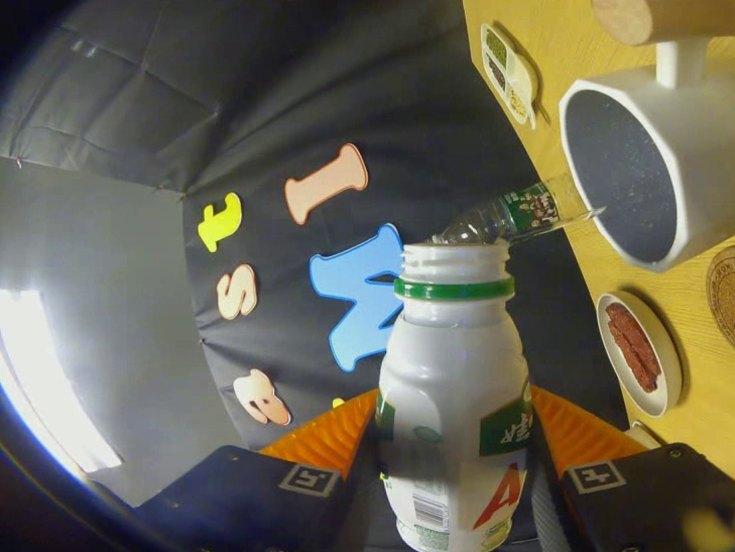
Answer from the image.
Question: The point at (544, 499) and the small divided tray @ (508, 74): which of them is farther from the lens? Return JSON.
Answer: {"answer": "small divided tray @ (508, 74)"}

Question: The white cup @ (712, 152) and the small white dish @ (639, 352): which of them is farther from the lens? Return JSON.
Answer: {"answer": "small white dish"}

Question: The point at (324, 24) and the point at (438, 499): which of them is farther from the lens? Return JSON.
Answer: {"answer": "point at (324, 24)"}

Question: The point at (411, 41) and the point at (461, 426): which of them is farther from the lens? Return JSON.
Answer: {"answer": "point at (411, 41)"}

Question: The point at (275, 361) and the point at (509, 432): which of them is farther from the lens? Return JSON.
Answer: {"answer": "point at (275, 361)"}

